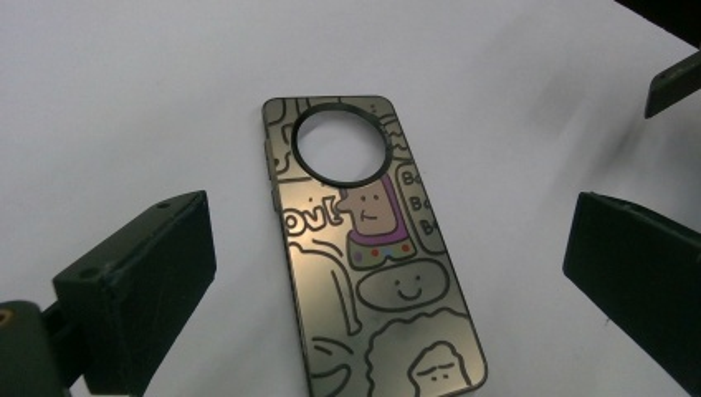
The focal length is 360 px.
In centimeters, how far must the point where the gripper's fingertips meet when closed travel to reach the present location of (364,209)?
6.7

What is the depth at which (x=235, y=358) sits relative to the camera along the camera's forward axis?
5.81 inches

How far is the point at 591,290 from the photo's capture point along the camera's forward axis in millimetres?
87

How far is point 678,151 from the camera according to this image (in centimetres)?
27.4

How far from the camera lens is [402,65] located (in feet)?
0.836

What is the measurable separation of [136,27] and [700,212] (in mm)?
392

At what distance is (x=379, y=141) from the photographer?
0.217 m

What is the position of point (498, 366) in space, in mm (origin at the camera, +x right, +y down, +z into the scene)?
(70, 79, 169)

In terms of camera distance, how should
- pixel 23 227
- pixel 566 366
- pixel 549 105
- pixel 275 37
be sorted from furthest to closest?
1. pixel 549 105
2. pixel 275 37
3. pixel 566 366
4. pixel 23 227

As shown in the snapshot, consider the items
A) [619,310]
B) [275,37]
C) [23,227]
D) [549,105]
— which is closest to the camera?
[619,310]

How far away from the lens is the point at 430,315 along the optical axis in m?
0.161

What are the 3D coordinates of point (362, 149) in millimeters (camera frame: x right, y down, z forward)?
(7, -29, 212)

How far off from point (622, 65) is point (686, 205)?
0.462 ft

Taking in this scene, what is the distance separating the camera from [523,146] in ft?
0.795

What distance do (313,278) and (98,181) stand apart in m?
0.113

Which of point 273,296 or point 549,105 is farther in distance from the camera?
point 549,105

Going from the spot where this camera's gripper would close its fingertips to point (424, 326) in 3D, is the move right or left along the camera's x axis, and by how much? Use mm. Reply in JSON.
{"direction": "right", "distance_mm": 23}

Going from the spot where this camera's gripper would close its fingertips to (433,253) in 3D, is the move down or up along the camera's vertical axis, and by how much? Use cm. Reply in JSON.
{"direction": "down", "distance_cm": 2.5}

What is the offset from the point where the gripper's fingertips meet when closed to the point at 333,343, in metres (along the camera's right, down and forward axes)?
(-0.017, 0.057, 0.035)

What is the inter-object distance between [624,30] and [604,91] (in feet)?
0.355

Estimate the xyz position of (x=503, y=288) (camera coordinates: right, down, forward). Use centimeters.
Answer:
(8.1, 4.7, 18.9)

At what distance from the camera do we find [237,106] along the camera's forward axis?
0.679 ft

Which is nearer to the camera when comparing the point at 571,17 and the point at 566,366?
the point at 566,366

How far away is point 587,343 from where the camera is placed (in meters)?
0.185

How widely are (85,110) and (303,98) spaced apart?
0.114 m

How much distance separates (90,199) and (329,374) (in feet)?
0.440

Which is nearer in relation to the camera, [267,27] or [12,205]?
[12,205]
